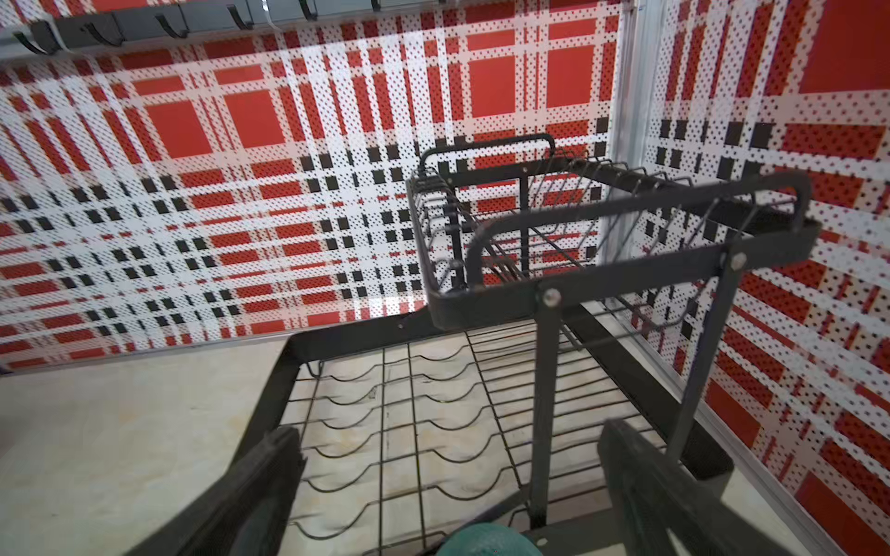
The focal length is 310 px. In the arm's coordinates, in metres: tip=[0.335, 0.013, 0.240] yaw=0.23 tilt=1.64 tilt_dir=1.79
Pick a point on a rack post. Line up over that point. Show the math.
Rack post: pixel (543, 385)
Spot straight below the gripper: below the image
Gap right in the image: about 0.047 m
Gap up in the image: about 0.062 m
Image right, in the arm's axes = (cos(yaw), sin(yaw)) = (cos(0.23), sin(0.23)) = (0.974, 0.228)
Image up, in the arm's axes = (-sin(yaw), cos(yaw)) = (-0.228, 0.974)
Move = gap right * image right + gap up * image up = 0.047 * (0.974, 0.228) + 0.062 * (-0.228, 0.974) = (0.032, 0.071) m
Goal = tip + move = (0.335, 0.013) + (0.032, 0.071) = (0.367, 0.084) m
Length of the move = sqrt(0.032^2 + 0.071^2) = 0.078 m
Already lined up (within 0.02 m)? 0.078 >= 0.02, so no
